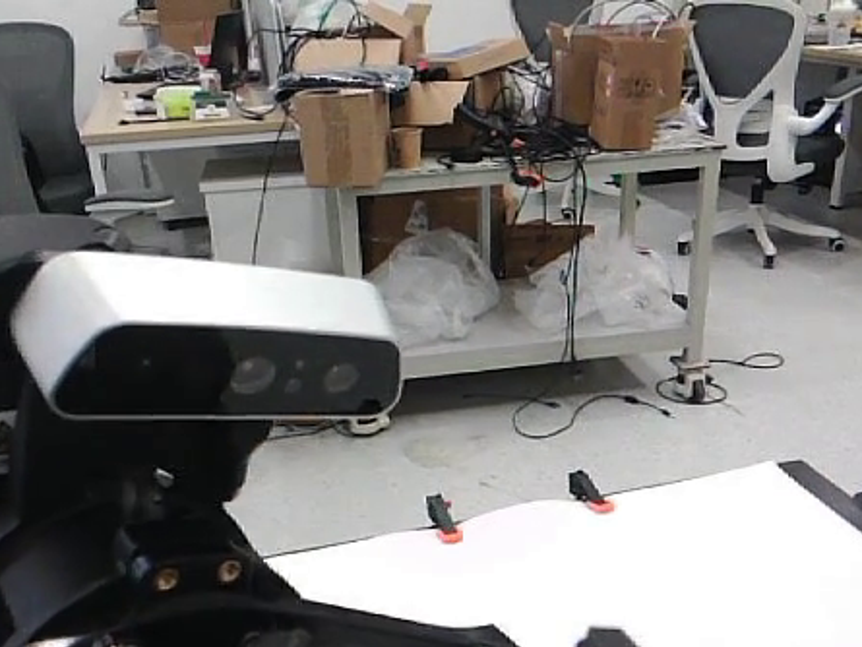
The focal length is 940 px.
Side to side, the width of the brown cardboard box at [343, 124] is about 0.18 m.
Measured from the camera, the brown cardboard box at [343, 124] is 2.02 m away.
